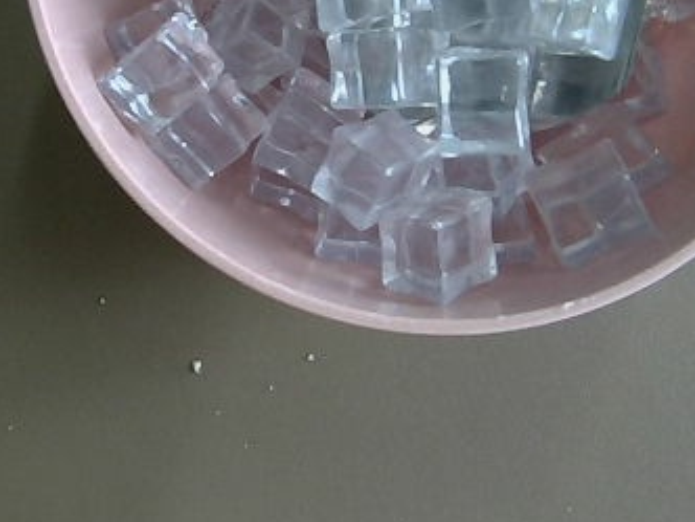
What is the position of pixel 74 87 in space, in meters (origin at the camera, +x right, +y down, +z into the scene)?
(-0.064, -0.041, 0.220)

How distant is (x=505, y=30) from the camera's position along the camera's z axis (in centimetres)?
23.9

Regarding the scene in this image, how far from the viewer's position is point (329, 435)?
32.5 centimetres

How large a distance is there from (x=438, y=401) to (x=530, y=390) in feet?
0.100

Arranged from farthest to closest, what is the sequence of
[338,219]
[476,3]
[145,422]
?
[145,422] > [338,219] > [476,3]

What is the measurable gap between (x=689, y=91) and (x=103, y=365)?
0.198 meters

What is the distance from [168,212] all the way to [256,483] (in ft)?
0.419

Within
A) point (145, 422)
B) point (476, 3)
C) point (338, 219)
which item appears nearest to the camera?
point (476, 3)

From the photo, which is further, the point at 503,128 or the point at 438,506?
the point at 438,506

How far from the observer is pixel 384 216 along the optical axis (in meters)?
0.251

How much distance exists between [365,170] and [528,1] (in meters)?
0.057

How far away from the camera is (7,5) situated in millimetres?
310

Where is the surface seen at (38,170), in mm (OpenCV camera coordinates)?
(-103, -30, 313)

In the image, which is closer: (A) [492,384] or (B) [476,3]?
(B) [476,3]

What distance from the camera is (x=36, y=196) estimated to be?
0.313 metres

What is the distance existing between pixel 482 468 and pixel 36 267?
161 mm

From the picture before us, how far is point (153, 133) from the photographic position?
0.796 feet

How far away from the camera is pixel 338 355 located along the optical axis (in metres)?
0.324

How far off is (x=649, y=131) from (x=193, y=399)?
0.163m

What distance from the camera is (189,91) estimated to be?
0.244 metres

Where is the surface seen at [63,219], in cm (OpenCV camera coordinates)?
(-9.4, -1.4, 31.4)

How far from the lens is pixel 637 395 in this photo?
13.18 inches

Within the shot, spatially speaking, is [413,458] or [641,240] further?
[413,458]
